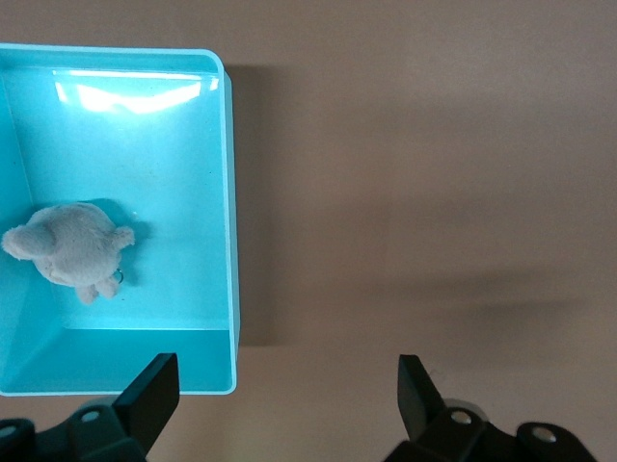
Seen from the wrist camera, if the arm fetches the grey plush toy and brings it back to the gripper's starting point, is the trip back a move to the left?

no

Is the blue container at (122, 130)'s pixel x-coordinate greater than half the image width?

no

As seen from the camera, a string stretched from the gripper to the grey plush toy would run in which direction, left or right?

left

